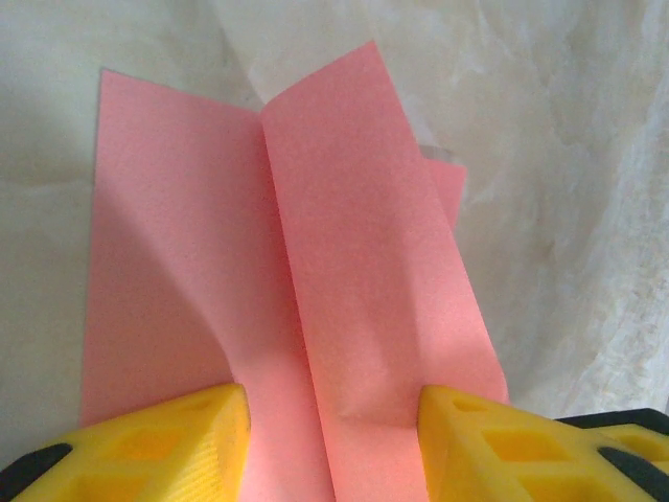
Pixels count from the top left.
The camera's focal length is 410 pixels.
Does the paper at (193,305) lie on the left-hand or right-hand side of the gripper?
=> left
